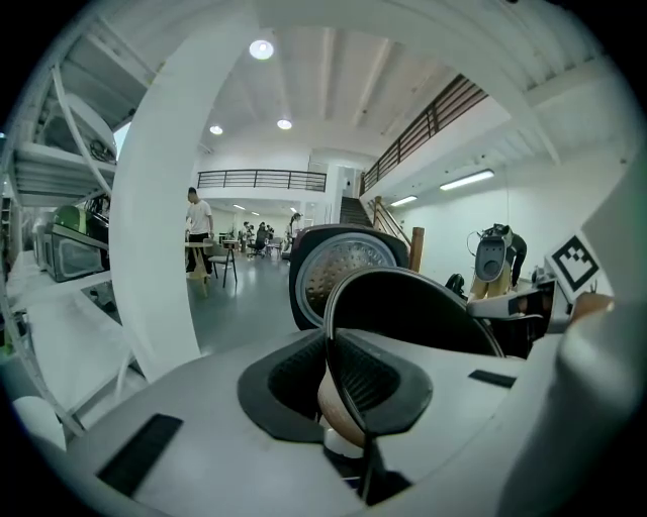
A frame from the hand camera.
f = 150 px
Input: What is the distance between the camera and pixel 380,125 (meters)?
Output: 4.49 m.
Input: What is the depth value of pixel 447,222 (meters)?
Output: 2.88 m.
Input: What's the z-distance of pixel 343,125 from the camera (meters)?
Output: 4.78 m.
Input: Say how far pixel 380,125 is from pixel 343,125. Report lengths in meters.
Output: 1.42 m.
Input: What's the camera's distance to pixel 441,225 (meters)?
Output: 3.06 m.
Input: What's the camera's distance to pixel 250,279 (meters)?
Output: 2.84 m.
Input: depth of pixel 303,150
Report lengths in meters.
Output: 5.14 m.
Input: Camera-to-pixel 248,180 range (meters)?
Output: 5.15 m.
